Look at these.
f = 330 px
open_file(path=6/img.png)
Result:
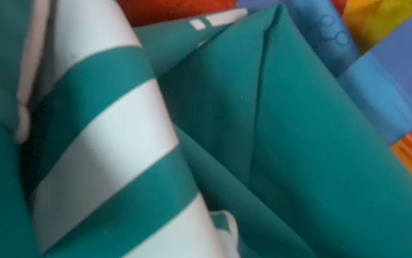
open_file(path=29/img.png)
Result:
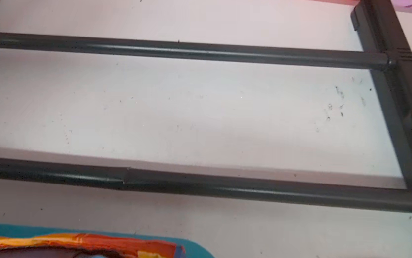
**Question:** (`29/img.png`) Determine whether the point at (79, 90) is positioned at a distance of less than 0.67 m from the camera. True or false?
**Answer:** true

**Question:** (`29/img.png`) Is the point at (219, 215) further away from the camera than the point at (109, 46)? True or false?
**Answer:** false

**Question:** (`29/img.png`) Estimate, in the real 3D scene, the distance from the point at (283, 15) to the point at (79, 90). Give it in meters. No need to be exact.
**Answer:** Looks like 0.30 m.

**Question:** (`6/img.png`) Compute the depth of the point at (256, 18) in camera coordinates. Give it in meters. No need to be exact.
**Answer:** Somewhere near 0.12 m.

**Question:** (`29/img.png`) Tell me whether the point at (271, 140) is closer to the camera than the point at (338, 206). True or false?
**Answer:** false

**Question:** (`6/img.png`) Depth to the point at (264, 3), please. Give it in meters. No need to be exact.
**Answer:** 0.12 m from the camera.

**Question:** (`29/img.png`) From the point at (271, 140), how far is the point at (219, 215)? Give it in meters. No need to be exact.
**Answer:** 0.10 m or so.

